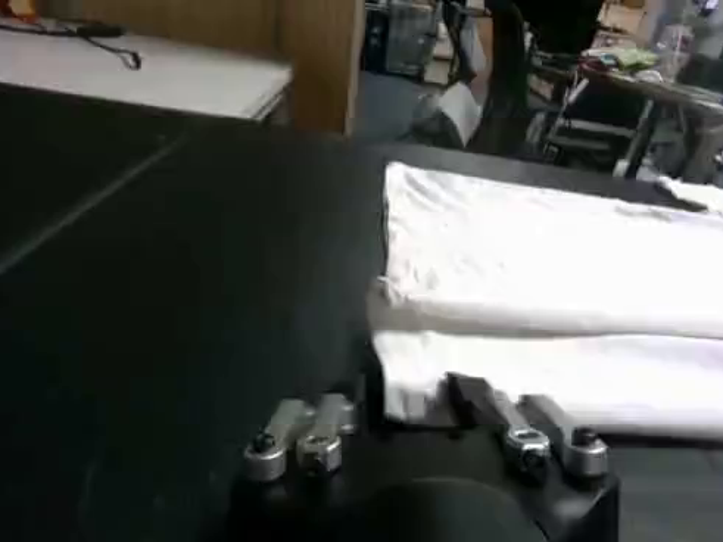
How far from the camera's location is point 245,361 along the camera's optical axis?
245 millimetres

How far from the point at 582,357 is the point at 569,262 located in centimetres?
13.1

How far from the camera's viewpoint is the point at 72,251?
1.019 feet

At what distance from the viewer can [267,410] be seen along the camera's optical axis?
0.220 meters

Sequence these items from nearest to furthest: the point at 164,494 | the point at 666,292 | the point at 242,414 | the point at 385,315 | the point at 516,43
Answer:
the point at 164,494 < the point at 242,414 < the point at 385,315 < the point at 666,292 < the point at 516,43

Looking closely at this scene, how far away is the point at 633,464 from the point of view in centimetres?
21.0

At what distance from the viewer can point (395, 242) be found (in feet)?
1.189

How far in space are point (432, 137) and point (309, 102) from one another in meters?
2.767

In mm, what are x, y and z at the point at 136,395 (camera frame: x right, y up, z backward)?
(-99, -55, -219)

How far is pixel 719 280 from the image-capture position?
1.214ft

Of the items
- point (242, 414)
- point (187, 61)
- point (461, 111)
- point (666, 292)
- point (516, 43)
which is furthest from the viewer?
point (461, 111)

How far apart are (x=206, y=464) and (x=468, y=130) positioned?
11.326ft

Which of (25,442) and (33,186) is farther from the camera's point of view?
(33,186)

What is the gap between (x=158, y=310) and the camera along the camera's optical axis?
0.894ft

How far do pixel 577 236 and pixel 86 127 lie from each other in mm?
498

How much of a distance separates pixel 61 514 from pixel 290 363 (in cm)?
11.0

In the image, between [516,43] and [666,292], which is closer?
[666,292]

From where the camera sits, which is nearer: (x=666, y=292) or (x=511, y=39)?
(x=666, y=292)

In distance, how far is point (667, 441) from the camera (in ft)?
0.737

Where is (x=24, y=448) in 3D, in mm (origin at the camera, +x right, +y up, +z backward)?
(-128, -67, -190)

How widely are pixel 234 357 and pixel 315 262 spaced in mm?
106

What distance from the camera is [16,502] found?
0.172 metres

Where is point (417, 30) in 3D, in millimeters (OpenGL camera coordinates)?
(673, 2869, -5747)
